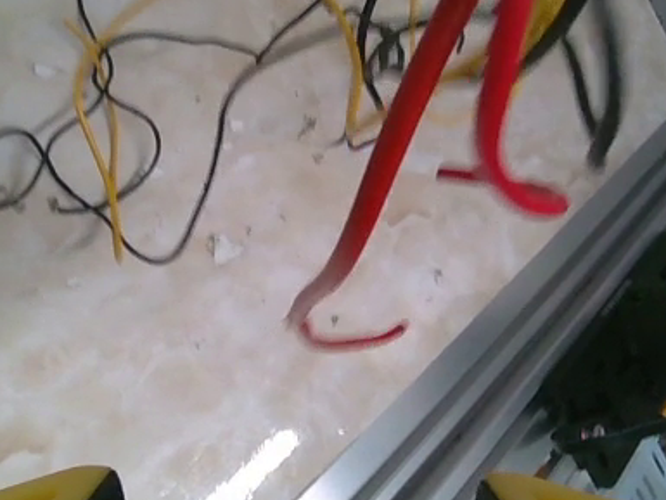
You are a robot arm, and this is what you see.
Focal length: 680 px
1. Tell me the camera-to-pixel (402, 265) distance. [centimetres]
Approx. 33.6 cm.
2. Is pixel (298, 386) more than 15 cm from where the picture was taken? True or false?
True.
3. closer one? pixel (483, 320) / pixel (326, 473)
Pixel (326, 473).
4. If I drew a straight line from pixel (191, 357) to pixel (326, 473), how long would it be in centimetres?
Approx. 7.7 cm.
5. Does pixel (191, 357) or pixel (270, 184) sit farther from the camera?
Pixel (270, 184).
